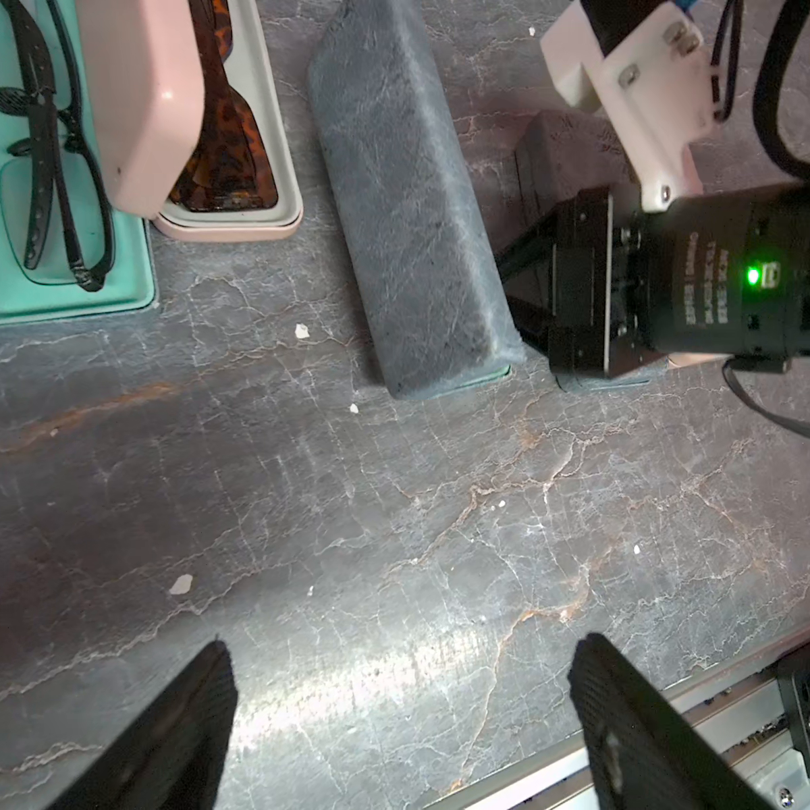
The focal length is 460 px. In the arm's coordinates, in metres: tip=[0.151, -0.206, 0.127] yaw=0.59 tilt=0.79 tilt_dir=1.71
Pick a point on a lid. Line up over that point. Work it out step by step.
Lid: at (143, 69)
Where the gripper would land: (296, 583)
Error right in the picture ≈ -0.070 m
Error up in the picture ≈ 0.153 m
Picture right, in the arm's axes = (cos(yaw), sin(yaw)) = (cos(0.59), sin(0.59)) = (0.831, 0.556)
Picture up, in the arm's axes = (-sin(yaw), cos(yaw)) = (-0.556, 0.831)
Move = error right × picture right + error up × picture up = -0.070 × (0.831, 0.556) + 0.153 × (-0.556, 0.831) = (-0.143, 0.088) m
Goal = tip + move = (0.151, -0.206) + (-0.143, 0.088) = (0.008, -0.118) m
Distance to move = √((-0.143)² + 0.088²) = 0.168 m
Lined up before moving (within 0.02 m)? 0.168 ≥ 0.02, so no
